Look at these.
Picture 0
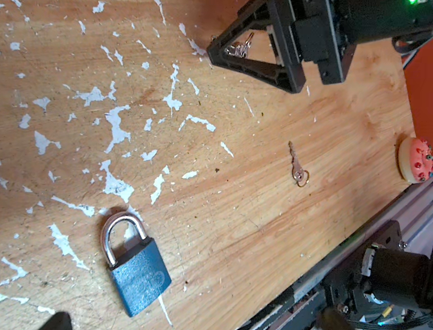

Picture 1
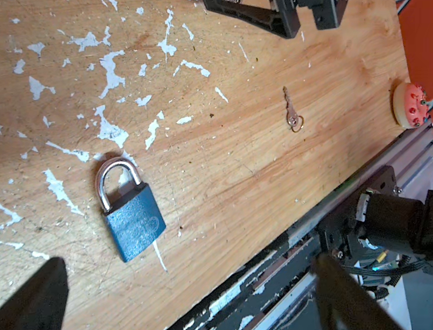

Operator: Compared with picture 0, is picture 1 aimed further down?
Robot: yes
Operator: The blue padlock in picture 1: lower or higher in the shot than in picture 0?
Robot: higher
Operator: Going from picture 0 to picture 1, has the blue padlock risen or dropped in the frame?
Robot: risen
